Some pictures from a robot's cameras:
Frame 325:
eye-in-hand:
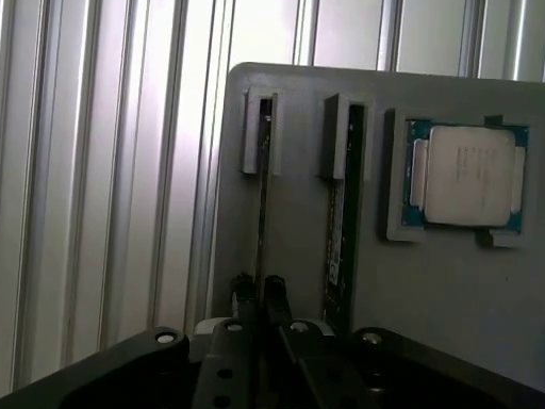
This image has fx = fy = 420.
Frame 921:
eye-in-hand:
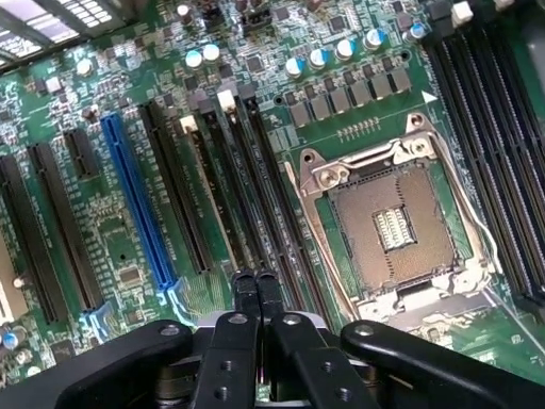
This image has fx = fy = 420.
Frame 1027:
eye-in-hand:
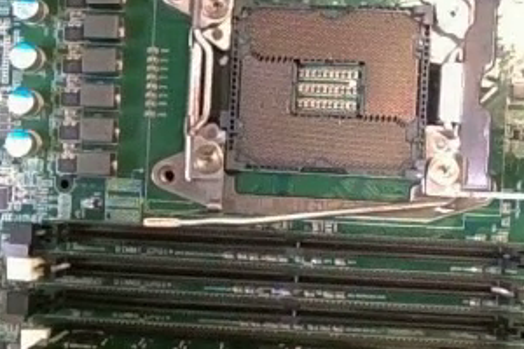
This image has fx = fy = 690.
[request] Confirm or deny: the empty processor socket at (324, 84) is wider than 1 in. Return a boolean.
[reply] True
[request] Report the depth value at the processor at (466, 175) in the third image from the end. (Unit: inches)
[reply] About 7.0 in
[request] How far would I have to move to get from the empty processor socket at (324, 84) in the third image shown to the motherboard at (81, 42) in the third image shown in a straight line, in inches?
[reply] About 3.0 in
